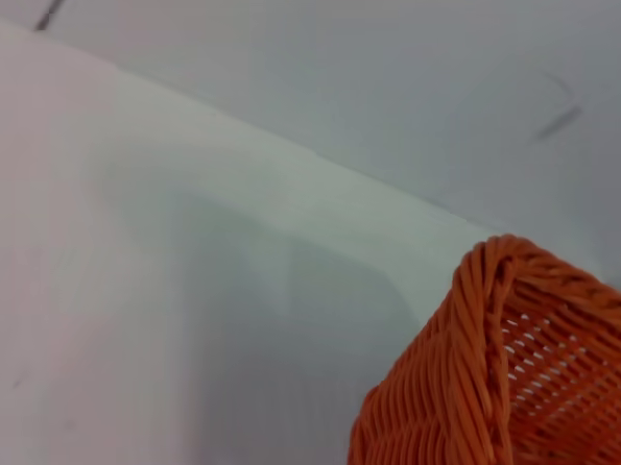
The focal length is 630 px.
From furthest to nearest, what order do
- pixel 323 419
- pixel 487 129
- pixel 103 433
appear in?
pixel 487 129 > pixel 323 419 > pixel 103 433

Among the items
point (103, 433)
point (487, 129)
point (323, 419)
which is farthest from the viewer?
point (487, 129)

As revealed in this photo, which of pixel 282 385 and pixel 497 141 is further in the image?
pixel 497 141

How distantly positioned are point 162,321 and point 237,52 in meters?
0.189

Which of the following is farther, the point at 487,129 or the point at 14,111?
the point at 487,129

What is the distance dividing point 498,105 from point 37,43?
1.112 ft

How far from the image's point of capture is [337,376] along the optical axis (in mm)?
381

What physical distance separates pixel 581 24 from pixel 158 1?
29.1 cm

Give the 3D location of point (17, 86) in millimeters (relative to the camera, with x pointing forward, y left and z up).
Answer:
(333, 152, 76)

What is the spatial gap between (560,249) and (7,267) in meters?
0.667

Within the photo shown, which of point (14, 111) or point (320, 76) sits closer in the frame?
point (14, 111)

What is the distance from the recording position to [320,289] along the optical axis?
41.8 cm

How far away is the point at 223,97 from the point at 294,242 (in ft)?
0.372

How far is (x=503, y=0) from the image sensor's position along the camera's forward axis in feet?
1.373

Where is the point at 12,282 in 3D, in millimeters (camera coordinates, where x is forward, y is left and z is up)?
(270, 126, -21)

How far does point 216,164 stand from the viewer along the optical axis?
0.414m

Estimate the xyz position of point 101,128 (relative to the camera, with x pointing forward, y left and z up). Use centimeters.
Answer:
(35.9, 11.7, 5.8)

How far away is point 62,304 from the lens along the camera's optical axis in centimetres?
28.0

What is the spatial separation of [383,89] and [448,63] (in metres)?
0.049

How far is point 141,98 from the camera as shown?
1.310 feet

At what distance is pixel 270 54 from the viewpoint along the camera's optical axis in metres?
0.417

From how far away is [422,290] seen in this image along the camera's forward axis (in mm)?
512

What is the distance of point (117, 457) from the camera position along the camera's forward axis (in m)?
0.259
